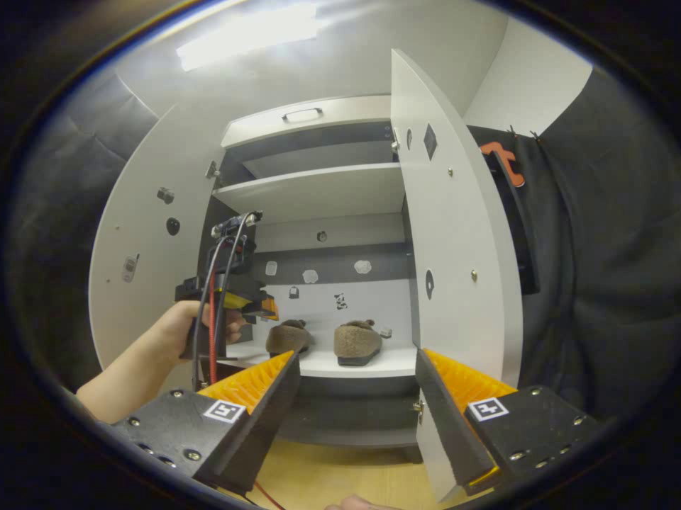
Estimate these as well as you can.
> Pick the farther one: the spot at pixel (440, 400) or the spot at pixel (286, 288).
the spot at pixel (286, 288)
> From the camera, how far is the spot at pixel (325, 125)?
approx. 496 millimeters
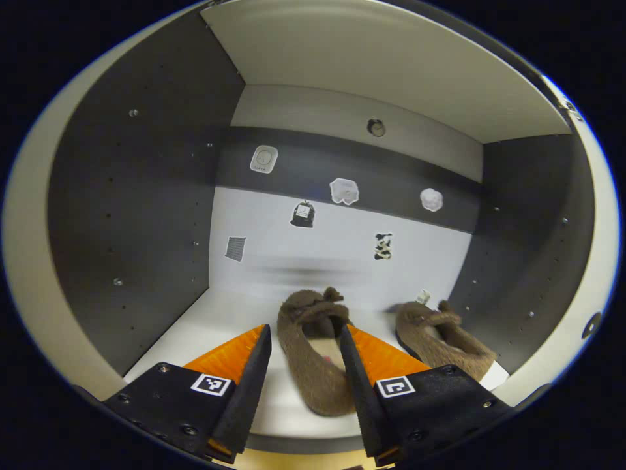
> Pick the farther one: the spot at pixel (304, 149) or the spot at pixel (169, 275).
the spot at pixel (304, 149)
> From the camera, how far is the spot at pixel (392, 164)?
approx. 300 millimeters
